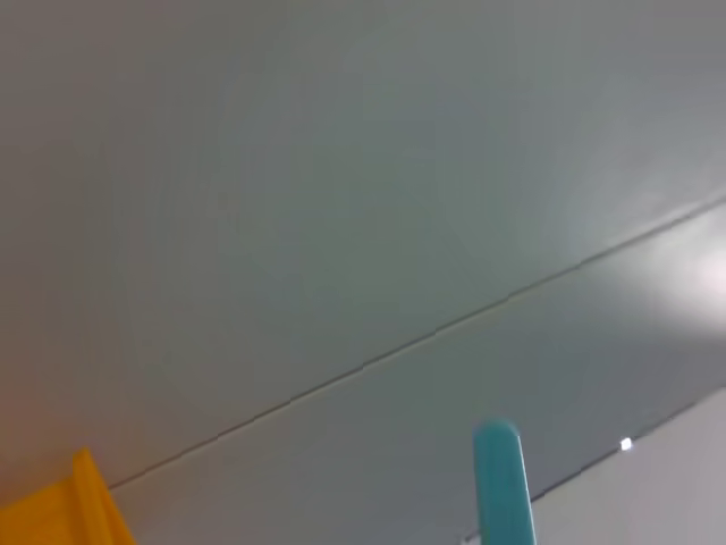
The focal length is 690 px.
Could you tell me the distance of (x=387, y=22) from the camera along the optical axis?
0.41 meters

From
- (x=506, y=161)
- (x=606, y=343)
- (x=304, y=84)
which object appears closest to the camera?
(x=304, y=84)

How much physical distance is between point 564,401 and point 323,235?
0.43 metres

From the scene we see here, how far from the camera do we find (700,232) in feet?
2.34

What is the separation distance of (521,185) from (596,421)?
0.43 m

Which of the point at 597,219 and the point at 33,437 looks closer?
the point at 33,437

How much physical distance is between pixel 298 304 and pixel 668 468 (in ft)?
2.21

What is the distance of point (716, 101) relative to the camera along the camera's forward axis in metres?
0.60

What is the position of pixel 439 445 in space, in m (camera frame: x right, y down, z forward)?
(0.086, 0.174, 0.708)

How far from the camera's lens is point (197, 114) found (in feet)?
1.26

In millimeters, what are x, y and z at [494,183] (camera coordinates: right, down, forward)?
(104, -69, 522)

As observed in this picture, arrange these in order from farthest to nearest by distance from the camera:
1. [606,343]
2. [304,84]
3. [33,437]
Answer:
1. [606,343]
2. [33,437]
3. [304,84]

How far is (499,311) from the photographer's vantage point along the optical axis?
0.62 meters

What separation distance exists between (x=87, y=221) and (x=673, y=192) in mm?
516

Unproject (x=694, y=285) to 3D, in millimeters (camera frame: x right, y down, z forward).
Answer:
(374, 12, 771)

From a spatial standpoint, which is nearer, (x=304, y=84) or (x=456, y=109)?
(x=304, y=84)

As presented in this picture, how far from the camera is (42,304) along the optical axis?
404 millimetres

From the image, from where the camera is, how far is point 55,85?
0.34 metres

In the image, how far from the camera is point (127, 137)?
14.68 inches

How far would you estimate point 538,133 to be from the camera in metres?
0.52

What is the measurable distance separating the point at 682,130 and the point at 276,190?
1.234ft

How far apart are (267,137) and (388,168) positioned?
0.306ft

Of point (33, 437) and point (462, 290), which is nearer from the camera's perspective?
point (33, 437)
